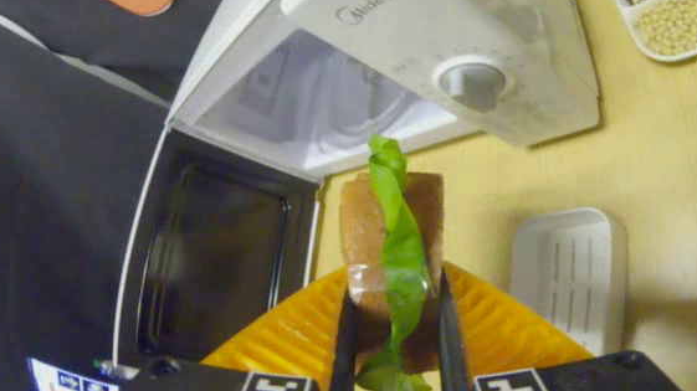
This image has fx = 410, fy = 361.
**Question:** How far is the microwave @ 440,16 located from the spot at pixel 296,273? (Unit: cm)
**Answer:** They're about 42.1 cm apart.

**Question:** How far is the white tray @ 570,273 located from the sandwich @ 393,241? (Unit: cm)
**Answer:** They're about 19.5 cm apart.

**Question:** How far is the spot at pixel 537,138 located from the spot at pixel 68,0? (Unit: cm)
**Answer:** They're about 118.1 cm apart.

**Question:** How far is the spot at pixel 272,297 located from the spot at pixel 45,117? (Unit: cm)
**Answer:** They're about 95.7 cm apart.

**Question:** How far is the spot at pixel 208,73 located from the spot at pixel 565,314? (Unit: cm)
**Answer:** They're about 35.8 cm apart.

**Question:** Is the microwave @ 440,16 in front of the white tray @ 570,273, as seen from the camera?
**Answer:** yes

